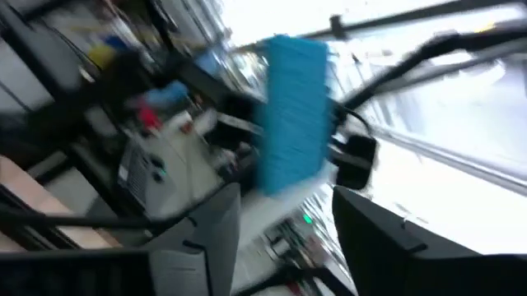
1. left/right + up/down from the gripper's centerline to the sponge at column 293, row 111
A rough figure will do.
0.01 m right, 0.02 m up
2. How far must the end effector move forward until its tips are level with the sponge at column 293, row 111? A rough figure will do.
Approximately 0.08 m
